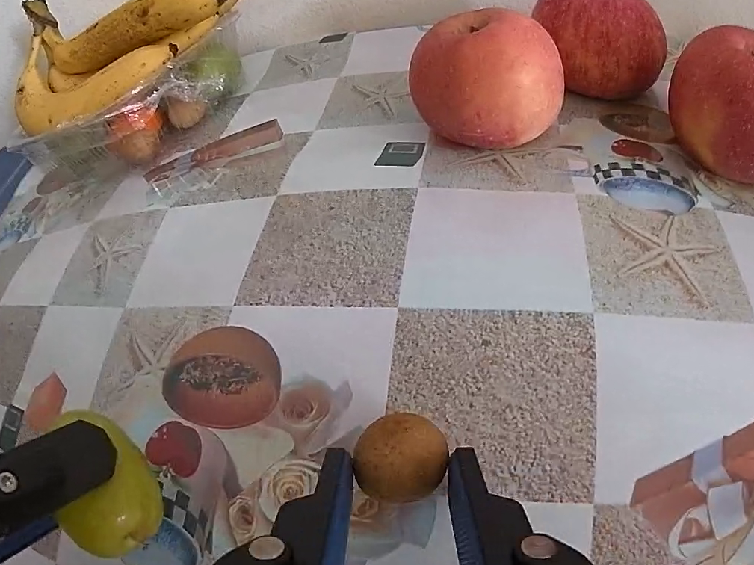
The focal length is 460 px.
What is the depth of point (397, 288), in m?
0.16
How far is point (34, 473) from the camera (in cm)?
7.8
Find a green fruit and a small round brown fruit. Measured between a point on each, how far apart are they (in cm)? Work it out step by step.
Green fruit: at (112, 520), depth ≈ 10.4 cm
Small round brown fruit: at (398, 456), depth ≈ 11.6 cm
Gap across the image ≈ 8.2 cm
Depth gap = 11.6 - 10.4 = 1.2 cm
Total distance = √(gap across the image² + depth gap²) = √(8.2² + 1.2²) = 8.3 cm
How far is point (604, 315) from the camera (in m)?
0.14
